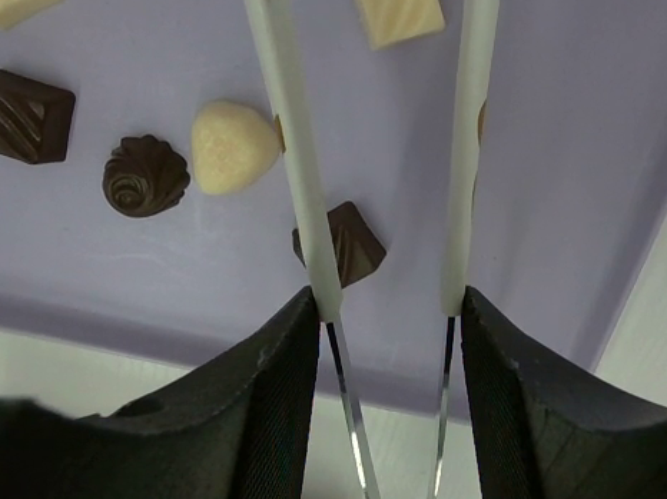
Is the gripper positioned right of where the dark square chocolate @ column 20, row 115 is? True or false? True.
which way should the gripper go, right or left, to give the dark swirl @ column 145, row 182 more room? Right.
